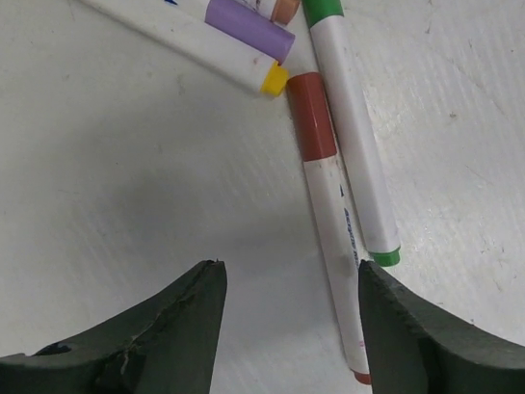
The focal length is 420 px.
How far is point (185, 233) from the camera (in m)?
0.162
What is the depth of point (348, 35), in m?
0.149
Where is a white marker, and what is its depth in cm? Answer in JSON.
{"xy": [230, 58], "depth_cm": 14.3}
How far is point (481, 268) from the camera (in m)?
0.171
